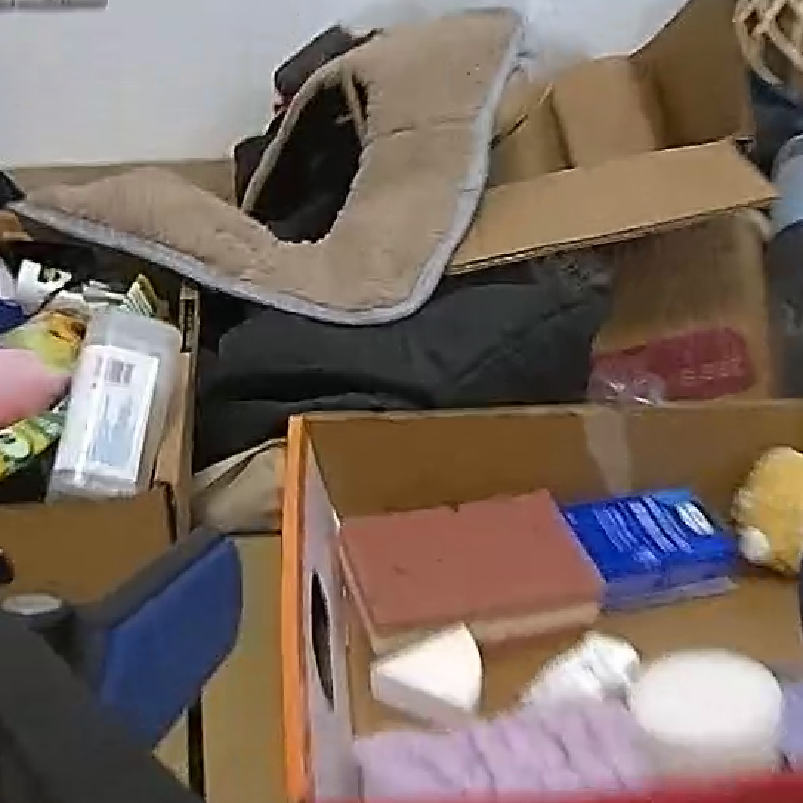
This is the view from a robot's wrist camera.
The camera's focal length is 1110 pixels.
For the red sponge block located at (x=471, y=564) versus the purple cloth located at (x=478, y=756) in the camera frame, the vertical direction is up.
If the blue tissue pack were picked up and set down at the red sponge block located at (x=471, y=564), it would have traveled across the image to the left.
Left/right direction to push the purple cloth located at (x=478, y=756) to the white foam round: right.
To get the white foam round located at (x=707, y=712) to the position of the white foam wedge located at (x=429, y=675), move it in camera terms 0.10 metres to the left, 0.00 metres up and 0.03 metres forward.
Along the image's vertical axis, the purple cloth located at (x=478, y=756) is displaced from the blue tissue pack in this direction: down.
